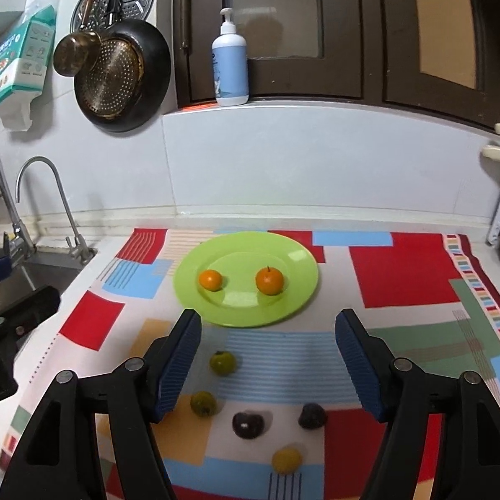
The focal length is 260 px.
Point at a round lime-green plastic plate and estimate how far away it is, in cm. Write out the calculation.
Position in the image: (298, 291)
Edges: (173, 287), (318, 272)
Apparent span = √((318 - 173)² + (287 - 272)²) = 146 px
True span ≈ 21.6 cm
Depth = focal length · true span / apparent span = 260 · 21.6 / 146 = 38.5 cm
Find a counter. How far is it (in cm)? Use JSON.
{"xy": [349, 221], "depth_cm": 47.2}
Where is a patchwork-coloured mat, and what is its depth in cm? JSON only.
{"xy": [398, 273], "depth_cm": 39.2}
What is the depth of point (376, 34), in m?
0.34
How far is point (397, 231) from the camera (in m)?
0.47
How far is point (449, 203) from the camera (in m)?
0.44
